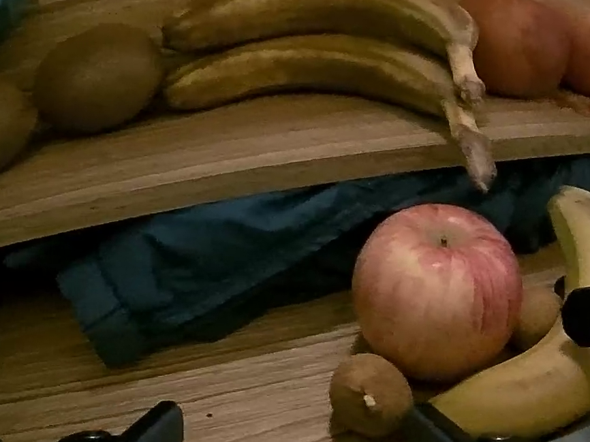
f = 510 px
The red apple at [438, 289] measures 6 cm across.
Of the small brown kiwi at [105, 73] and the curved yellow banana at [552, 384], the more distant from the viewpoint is the small brown kiwi.
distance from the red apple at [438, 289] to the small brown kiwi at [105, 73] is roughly 16 cm
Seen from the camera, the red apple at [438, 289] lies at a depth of 15 cm.
